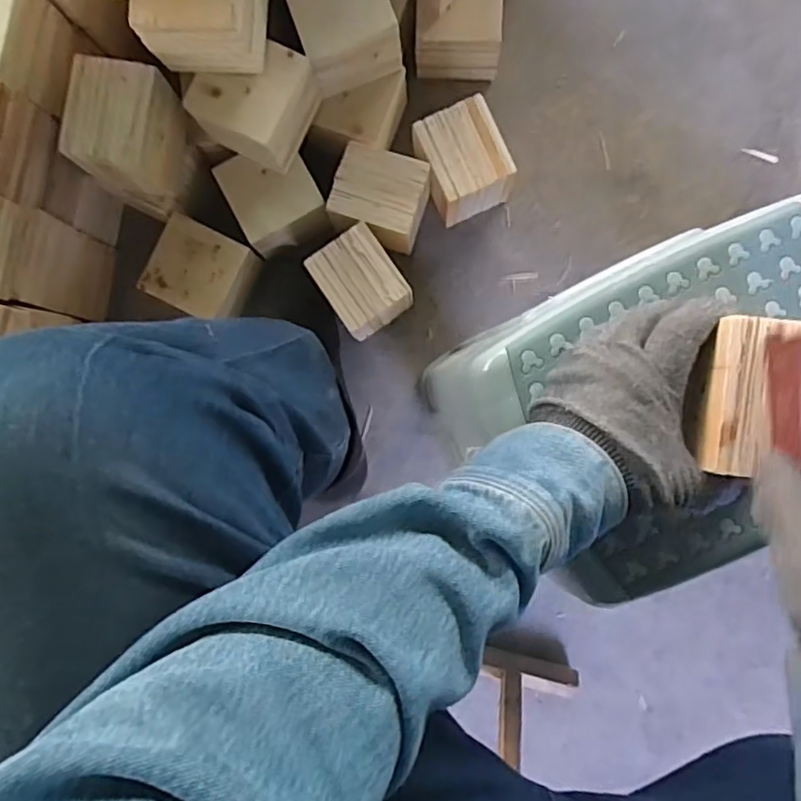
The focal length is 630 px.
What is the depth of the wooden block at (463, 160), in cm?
72.4
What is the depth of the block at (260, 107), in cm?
65.6
